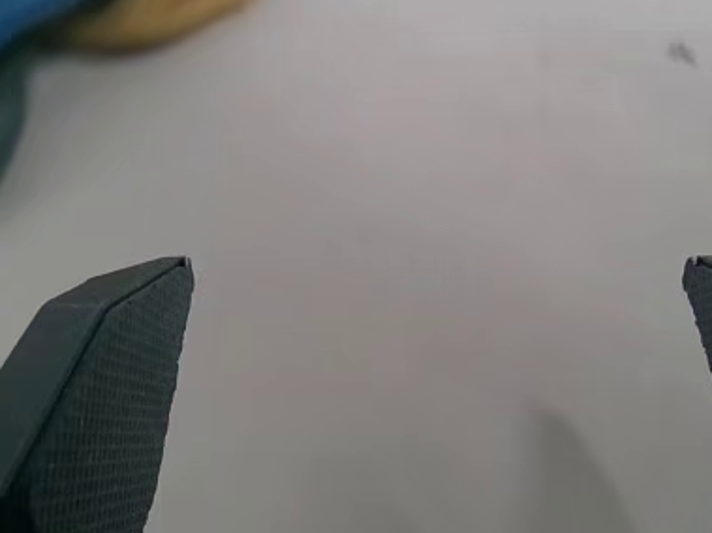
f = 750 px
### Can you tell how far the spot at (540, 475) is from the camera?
0.107 m.

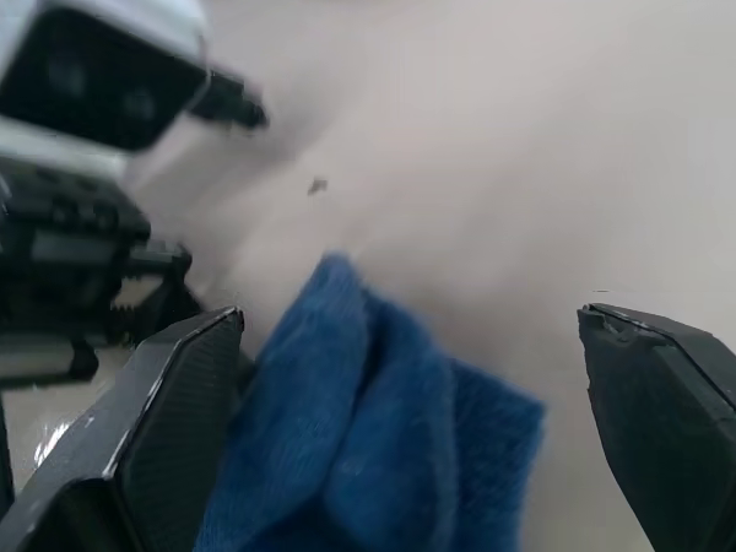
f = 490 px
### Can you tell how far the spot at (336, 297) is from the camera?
0.115 m.

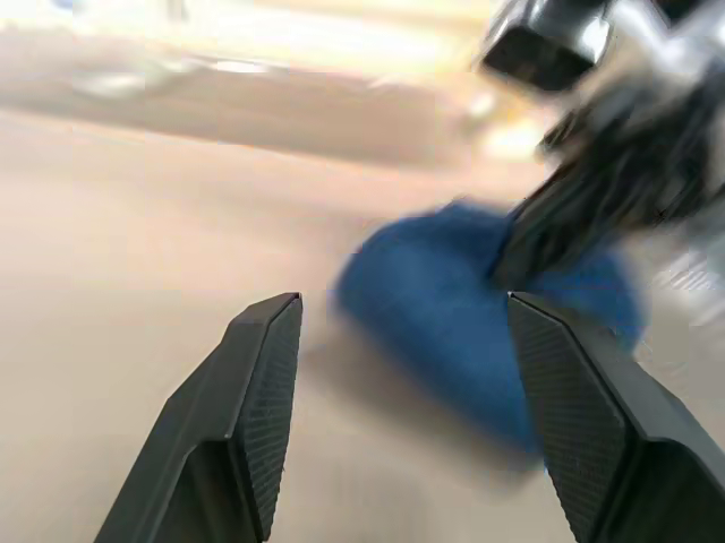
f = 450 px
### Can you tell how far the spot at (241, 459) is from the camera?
0.061 m.

